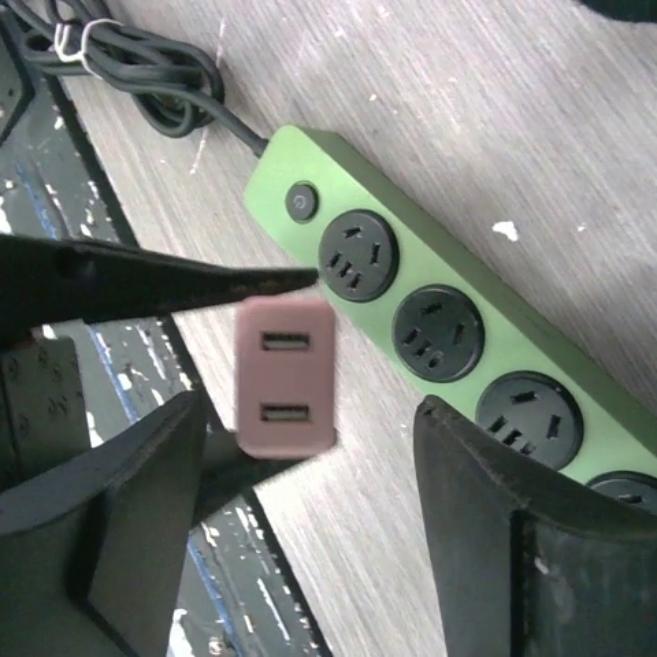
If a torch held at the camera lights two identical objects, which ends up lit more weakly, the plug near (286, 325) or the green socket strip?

the green socket strip

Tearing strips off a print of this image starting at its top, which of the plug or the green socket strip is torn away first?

the green socket strip

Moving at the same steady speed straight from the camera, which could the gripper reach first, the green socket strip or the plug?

the plug

